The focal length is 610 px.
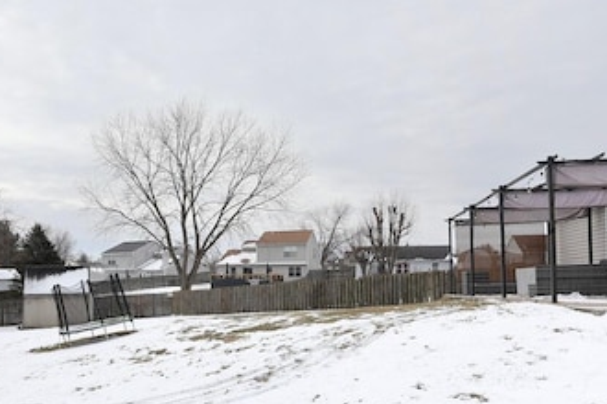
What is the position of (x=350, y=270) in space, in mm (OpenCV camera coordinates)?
(3636, 5674, 50298)

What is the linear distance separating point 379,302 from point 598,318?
31.9 feet

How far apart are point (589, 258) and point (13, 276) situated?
43884 millimetres

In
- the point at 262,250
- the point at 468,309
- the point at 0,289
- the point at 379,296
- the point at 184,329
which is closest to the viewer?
the point at 468,309

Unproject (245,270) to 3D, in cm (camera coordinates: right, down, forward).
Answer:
(-654, 779, 6817)

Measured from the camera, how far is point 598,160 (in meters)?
11.0

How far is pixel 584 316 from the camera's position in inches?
341

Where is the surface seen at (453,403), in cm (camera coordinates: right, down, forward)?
(136, 186, 574)

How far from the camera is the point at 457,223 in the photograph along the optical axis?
58.9 ft

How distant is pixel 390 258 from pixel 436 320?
140 feet

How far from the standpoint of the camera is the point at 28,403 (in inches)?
320

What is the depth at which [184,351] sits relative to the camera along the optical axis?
1102cm

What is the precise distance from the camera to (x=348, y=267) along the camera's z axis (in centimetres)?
5552

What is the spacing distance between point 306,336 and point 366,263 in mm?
43538

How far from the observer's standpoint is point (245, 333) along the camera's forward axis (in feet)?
40.2

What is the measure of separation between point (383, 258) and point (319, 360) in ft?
135

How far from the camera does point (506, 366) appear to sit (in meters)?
6.53

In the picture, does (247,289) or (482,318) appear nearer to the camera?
(482,318)

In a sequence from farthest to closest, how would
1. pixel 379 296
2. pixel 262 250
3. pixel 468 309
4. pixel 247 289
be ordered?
pixel 262 250, pixel 247 289, pixel 379 296, pixel 468 309

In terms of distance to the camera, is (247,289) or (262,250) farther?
(262,250)

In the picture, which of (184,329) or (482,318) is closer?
(482,318)

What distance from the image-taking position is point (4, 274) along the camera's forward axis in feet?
160

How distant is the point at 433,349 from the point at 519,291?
33.9 ft
